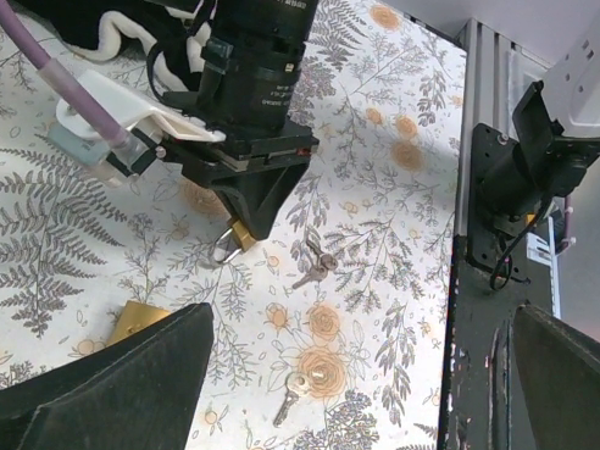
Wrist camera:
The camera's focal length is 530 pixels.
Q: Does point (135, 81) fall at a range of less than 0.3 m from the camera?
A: nope
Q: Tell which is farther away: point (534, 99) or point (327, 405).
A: point (534, 99)
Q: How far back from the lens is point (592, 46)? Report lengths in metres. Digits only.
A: 0.383
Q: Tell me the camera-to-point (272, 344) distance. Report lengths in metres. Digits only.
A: 0.402
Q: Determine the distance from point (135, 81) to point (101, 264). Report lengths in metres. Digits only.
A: 0.177
